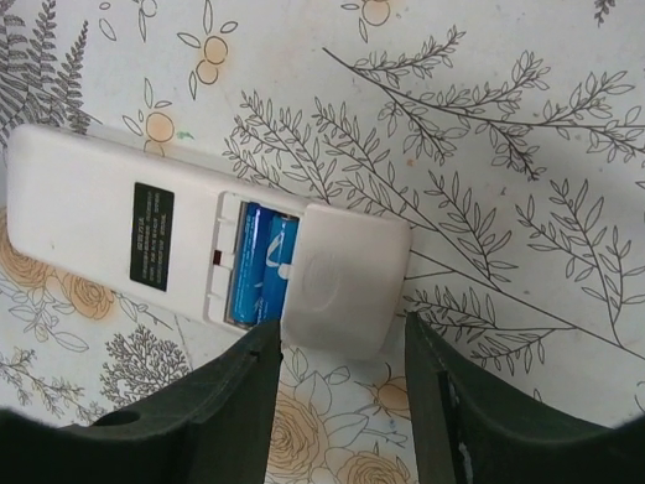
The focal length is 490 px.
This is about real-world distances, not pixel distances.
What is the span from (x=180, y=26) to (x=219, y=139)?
4.1 cm

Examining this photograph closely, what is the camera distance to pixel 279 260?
16.1 cm

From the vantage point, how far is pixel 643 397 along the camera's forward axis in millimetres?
137

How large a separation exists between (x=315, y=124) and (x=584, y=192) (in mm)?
85

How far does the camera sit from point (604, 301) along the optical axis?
13.7cm

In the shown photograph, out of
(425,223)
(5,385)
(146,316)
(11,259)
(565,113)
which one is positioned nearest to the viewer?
(565,113)

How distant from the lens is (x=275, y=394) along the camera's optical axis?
136 mm

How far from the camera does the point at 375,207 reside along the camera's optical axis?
160 mm

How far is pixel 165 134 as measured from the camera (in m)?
0.19

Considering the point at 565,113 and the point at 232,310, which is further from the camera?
the point at 232,310

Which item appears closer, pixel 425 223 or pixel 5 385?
pixel 425 223

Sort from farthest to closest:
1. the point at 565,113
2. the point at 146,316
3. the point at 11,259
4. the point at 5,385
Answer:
the point at 5,385
the point at 11,259
the point at 146,316
the point at 565,113

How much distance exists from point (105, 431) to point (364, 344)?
10.1 centimetres

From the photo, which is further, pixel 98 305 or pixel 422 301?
pixel 98 305

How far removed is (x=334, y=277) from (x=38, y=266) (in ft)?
0.50

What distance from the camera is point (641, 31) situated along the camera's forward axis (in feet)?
0.41

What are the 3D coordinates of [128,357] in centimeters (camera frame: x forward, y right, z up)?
(21.5, -8.5, -5.1)

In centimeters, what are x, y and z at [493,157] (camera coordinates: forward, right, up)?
(14.3, 5.1, 2.5)

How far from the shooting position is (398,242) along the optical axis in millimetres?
149

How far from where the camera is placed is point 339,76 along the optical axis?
0.515 ft

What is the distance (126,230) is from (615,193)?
159 millimetres

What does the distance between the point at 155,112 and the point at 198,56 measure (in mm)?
28

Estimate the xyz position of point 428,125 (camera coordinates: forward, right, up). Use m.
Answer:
(0.149, 0.033, 0.035)
